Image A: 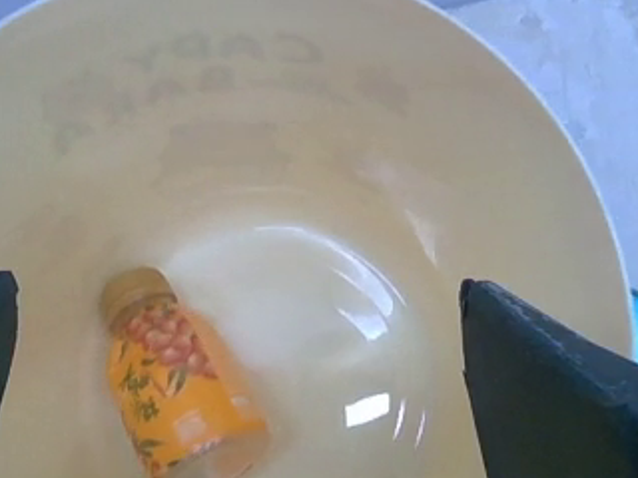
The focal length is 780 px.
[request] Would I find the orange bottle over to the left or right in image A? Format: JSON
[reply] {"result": "left"}
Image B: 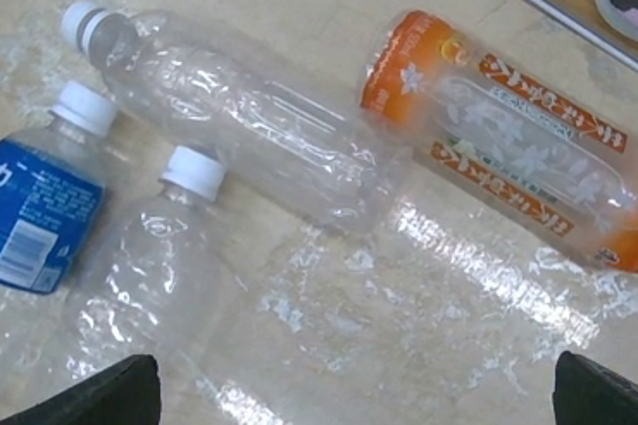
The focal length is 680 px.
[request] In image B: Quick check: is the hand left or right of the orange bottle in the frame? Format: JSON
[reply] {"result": "left"}
